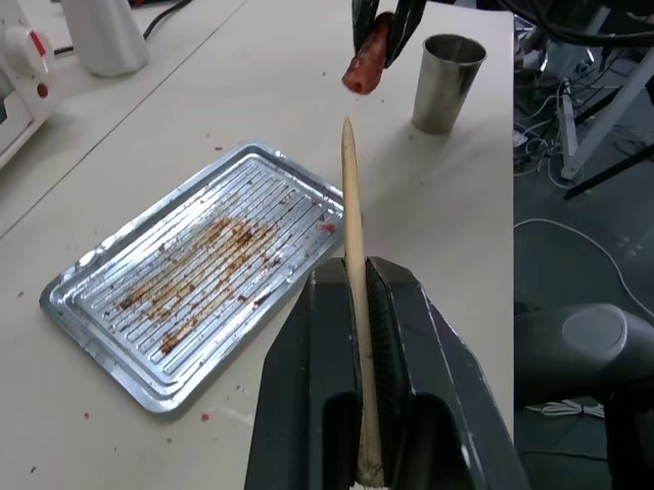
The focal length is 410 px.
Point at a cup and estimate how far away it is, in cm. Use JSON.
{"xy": [453, 56], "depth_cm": 39.7}
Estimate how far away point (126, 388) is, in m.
0.246
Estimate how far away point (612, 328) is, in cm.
40.6
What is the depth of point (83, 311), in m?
0.277
